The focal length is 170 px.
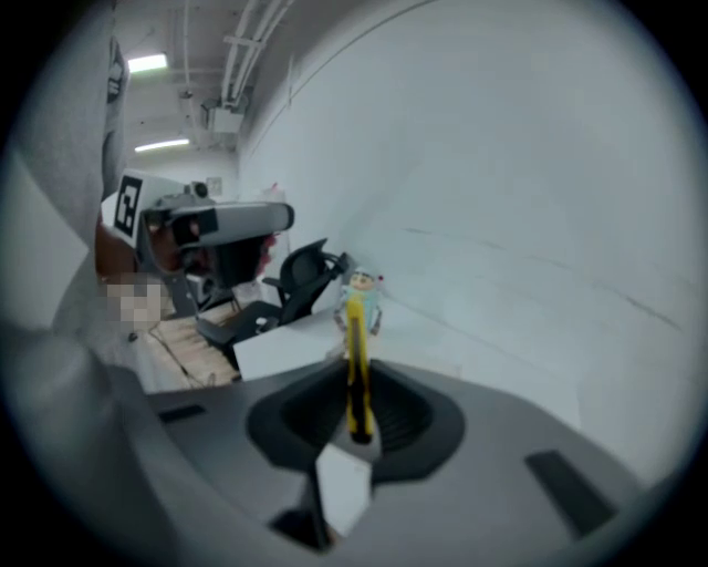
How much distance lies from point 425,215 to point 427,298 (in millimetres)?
305

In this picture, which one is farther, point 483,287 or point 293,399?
point 483,287

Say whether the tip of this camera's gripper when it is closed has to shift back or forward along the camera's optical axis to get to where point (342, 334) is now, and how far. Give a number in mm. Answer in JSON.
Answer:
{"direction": "forward", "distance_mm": 407}

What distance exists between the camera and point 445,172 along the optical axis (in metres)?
0.432

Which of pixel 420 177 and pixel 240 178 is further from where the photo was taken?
pixel 240 178

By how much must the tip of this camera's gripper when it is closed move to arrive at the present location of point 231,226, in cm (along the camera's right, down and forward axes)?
(-8.9, -9.4, 0.2)

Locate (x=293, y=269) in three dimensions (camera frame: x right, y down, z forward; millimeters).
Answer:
(-223, -34, 577)

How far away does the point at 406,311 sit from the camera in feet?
2.156

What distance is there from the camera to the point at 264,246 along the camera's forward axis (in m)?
0.164

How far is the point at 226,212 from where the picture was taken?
0.343 feet

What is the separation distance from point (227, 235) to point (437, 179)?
1.902 ft

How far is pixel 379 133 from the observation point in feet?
1.784

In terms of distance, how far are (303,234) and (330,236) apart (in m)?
0.373

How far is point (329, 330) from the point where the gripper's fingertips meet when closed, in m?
0.444

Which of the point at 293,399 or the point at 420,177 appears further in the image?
the point at 420,177

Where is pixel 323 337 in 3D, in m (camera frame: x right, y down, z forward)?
(-0.100, 0.181, 0.498)

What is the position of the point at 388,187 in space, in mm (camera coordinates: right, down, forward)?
(131, -360, 600)

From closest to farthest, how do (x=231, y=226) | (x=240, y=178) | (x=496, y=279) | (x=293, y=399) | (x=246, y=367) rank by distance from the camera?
(x=293, y=399), (x=231, y=226), (x=246, y=367), (x=496, y=279), (x=240, y=178)

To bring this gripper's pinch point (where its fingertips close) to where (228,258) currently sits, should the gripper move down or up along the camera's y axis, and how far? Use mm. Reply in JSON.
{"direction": "up", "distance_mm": 75}

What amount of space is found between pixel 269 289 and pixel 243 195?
9.491 feet

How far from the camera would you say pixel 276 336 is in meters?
0.480

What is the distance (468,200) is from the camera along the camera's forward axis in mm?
410

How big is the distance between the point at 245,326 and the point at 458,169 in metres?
1.288

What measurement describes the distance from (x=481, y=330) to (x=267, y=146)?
98.66 inches

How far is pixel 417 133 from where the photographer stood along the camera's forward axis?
444mm

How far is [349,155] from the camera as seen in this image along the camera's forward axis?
2.285ft

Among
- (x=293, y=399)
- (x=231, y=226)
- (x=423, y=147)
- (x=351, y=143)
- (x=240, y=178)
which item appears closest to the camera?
(x=293, y=399)
